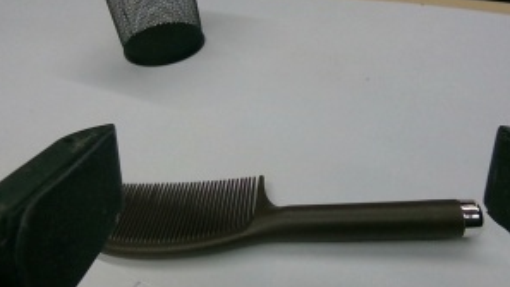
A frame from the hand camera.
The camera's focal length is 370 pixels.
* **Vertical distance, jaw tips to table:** 0.10 meters
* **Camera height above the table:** 0.18 meters
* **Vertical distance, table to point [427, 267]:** 0.00 meters
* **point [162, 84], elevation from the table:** 0.00 meters
